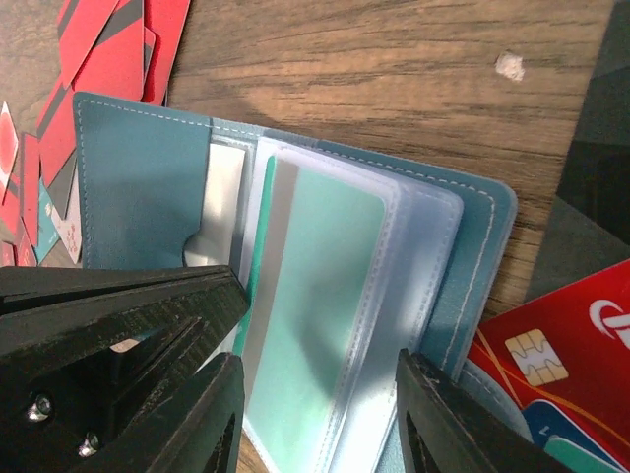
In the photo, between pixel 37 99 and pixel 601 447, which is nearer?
pixel 601 447

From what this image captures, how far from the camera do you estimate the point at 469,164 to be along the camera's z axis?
9.0 cm

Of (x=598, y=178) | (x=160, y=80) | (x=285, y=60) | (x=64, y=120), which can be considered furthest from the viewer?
(x=64, y=120)

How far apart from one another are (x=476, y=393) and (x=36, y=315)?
11.7 centimetres

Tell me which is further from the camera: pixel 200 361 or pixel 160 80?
pixel 160 80

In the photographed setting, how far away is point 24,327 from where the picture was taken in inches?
3.95

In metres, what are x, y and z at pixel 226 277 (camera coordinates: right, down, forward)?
(-0.029, 0.014, 0.128)

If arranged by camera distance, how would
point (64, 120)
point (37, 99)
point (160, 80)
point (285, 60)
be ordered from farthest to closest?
point (37, 99)
point (64, 120)
point (160, 80)
point (285, 60)

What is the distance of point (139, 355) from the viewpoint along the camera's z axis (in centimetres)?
13.6

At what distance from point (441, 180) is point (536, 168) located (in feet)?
0.064

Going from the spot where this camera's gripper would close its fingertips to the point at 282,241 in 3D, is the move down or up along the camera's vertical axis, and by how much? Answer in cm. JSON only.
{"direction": "up", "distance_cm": 3.3}

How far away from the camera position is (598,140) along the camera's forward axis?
0.244 ft

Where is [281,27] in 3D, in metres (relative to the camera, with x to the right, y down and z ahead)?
(-0.011, -0.069, 0.126)

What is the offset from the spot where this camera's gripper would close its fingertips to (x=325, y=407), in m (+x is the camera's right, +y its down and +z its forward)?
(0.002, 0.009, 0.003)

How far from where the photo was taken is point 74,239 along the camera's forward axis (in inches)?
9.82

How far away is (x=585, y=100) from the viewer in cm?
7.5

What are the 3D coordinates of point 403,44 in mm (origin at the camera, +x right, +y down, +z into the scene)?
(23, -50, 99)

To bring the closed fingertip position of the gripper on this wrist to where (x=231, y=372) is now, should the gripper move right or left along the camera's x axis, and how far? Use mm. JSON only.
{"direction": "left", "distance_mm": 21}

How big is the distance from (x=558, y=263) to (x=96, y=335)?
116 mm

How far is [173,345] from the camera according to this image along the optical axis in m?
0.130

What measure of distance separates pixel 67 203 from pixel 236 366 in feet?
0.722

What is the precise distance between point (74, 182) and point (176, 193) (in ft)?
0.480

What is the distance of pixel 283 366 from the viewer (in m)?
0.112

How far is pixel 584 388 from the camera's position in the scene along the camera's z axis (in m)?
0.077

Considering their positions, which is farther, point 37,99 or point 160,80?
point 37,99

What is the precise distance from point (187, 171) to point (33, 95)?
0.240 meters

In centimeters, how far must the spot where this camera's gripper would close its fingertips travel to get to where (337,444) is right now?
2.0
